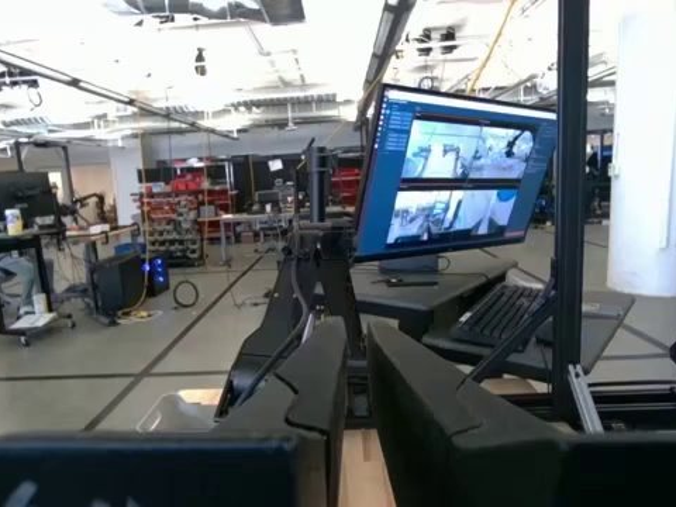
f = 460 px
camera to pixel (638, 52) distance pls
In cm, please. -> 321.5 centimeters.
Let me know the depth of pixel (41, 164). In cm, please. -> 458.4 centimeters.
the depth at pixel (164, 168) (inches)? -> 186.3 inches.
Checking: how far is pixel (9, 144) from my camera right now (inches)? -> 179.2 inches.
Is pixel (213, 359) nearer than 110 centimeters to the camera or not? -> Nope.
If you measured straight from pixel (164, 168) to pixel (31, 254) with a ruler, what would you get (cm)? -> 174.8 centimeters.
